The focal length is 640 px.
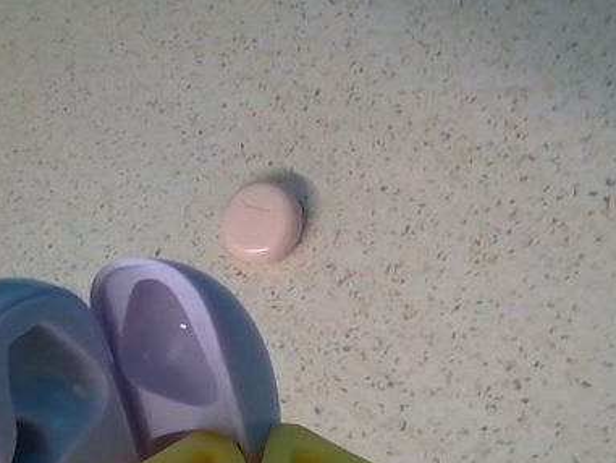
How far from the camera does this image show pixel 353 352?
1.096 ft

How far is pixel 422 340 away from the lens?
323mm

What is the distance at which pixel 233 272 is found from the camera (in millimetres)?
375

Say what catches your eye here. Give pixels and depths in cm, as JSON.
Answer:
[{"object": "pink disc", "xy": [265, 222], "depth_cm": 35.4}, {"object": "case", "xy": [33, 390], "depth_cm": 7.8}]

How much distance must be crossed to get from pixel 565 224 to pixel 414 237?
7.2cm

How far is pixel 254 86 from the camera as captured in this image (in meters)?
0.413

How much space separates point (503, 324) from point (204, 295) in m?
0.258

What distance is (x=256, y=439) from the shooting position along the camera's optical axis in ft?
0.271

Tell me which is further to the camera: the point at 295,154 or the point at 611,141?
the point at 295,154

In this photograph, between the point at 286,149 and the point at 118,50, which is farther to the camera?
the point at 118,50

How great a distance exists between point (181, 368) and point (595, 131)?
0.970 feet

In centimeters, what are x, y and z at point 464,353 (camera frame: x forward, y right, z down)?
(31.4, 7.5, 5.9)

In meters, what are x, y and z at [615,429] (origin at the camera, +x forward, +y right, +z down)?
(0.282, 0.130, 0.084)

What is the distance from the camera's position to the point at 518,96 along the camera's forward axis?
1.133ft

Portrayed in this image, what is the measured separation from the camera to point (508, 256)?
321mm

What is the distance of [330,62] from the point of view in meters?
0.397

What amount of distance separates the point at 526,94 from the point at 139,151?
0.817 feet

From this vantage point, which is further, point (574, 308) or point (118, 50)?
point (118, 50)
